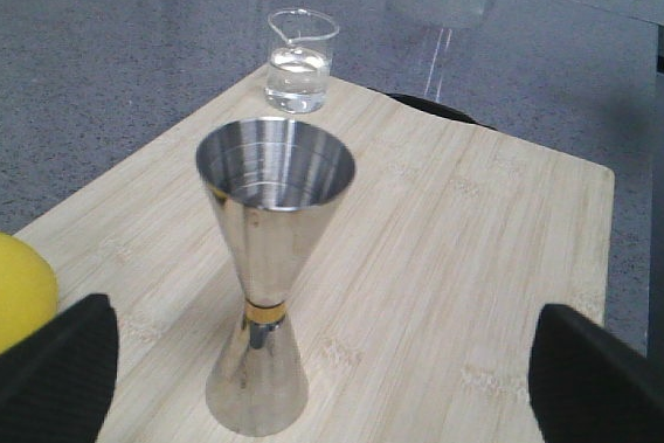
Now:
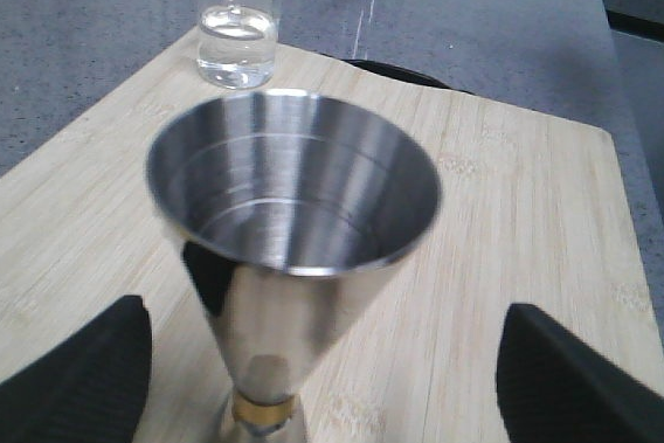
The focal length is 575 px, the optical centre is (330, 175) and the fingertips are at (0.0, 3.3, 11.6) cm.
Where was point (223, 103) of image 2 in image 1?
[240, 123]
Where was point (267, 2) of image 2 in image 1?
[322, 47]
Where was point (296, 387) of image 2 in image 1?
[282, 296]
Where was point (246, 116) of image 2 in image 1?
[252, 131]
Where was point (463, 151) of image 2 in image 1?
[472, 176]
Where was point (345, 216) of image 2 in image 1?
[308, 190]
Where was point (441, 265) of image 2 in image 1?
[430, 261]
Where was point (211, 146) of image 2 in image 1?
[234, 147]
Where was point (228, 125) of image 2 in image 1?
[243, 136]
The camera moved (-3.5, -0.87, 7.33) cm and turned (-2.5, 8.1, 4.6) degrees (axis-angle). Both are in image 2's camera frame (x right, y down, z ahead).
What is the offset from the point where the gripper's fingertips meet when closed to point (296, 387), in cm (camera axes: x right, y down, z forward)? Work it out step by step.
Same point in image 1: (282, 296)
Lens distortion: small
Without the rotation = (282, 296) rotated by (2.5, -8.1, -4.6) degrees = (209, 279)
Disparity in y = 279 - 387 = -108 px
Pixels from centre = 279 - 175 = 104 px
Depth = (focal length × move down - pixels from centre × move ahead) / disparity = (575 × (-0.87) - 104 × 7.33) / (-108) = (-500.25 - 762.32) / (-108) = -1262.57 / (-108) = 11.7 cm
Right of the camera = (x - centre x) × depth / focal length = (296 - 330) × 11.7 / 575 = -0.7 cm
Down from the camera = (y - centre y) × depth / focal length = (387 - 175) × 11.7 / 575 = 4.3 cm
From the fingertips = (right, down, depth) - fingertips = (-0.7, 4.3, 11.7) - (0.0, 3.3, 11.6) = (-0.7, 1.0, 0.1) cm
Is that point where the fingertips would close? yes
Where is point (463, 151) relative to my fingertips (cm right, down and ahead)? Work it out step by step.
Same point in image 1: (472, 176)
Lens distortion: small
Without the rotation = (472, 176) rotated by (2.5, -8.1, -4.6) degrees = (387, 143)
Disparity in x = 387 - 463 = -76 px
Pixels from centre = 387 - 330 = 57 px
Depth = (focal length × move right - pixels from centre × move ahead) / disparity = (575 × (-3.5) - 57 × 7.33) / (-76) = (-2012.5 - 417.81) / (-76) = -2430.31 / (-76) = 32.0 cm
Right of the camera = (x - centre x) × depth / focal length = (463 - 330) × 32.0 / 575 = 7.4 cm
Down from the camera = (y - centre y) × depth / focal length = (151 - 175) × 32.0 / 575 = -1.3 cm
From the fingertips = (right, down, depth) - fingertips = (7.4, -1.3, 32.0) - (0.0, 3.3, 11.6) = (7.4, -4.6, 20.4) cm
Is that point where the fingertips would close? no
